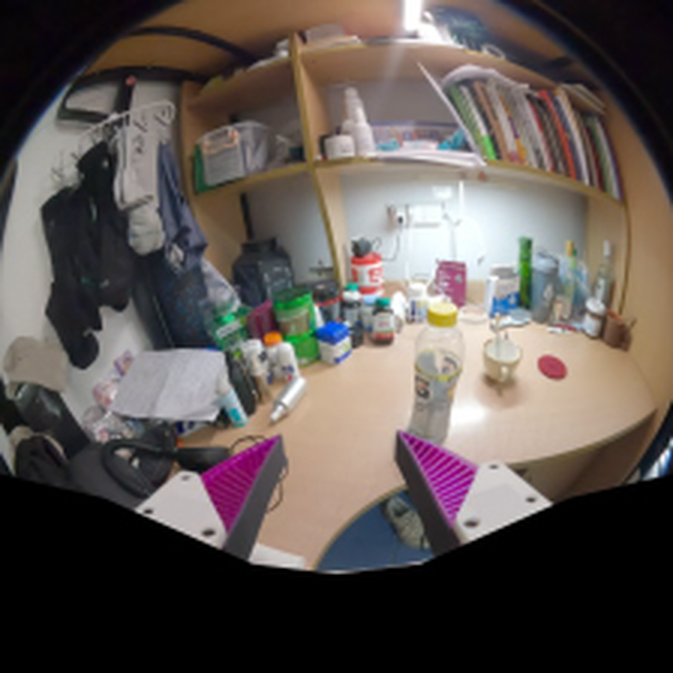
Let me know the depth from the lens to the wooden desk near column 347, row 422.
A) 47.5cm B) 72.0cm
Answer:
A) 47.5cm
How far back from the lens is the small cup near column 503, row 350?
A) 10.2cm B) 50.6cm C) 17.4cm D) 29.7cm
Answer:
B) 50.6cm
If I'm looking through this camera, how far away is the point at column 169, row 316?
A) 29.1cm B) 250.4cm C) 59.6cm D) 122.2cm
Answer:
C) 59.6cm
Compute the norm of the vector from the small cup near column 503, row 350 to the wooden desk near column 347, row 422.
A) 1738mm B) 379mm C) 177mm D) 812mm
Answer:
B) 379mm
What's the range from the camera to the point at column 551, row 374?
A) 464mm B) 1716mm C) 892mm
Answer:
A) 464mm
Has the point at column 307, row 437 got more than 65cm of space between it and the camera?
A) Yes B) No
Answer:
B) No
